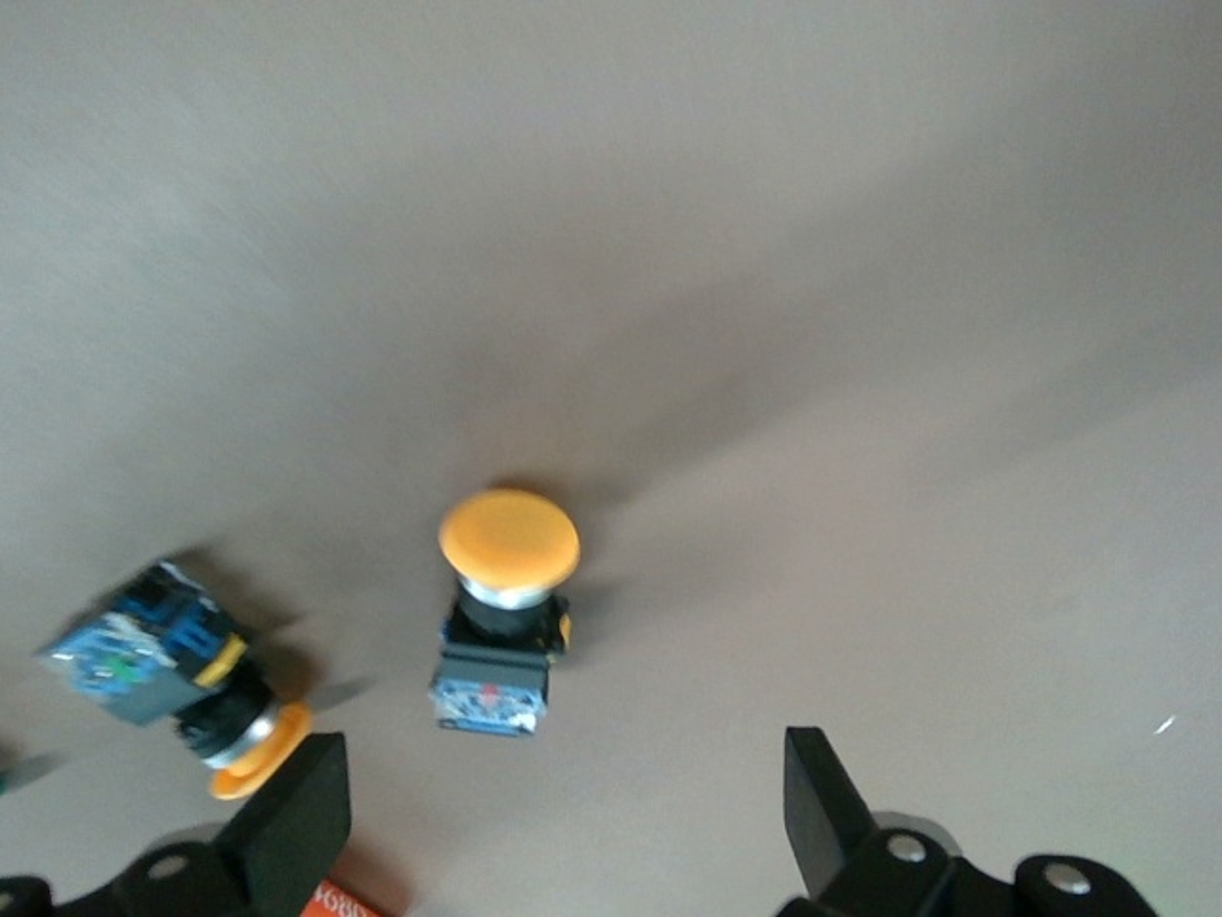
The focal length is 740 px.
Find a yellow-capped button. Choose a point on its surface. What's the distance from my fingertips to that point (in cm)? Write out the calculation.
Where the fingertips would meet: at (570, 746), depth ≈ 16.4 cm
Yellow-capped button: at (506, 539), depth ≈ 20.9 cm
Forward = object depth − fingertip depth = 20.9 − 16.4 = 4.5 cm
Right of the fingertips ≈ -2.1 cm
Down from the fingertips ≈ -4.2 cm
Distance = √(forward² + right² + down²) = √(4.5² + (-2.1)² + (-4.2)²) = 6.5 cm
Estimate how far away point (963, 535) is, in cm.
23.5
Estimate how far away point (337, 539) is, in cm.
23.5
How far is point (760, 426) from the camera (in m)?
0.215
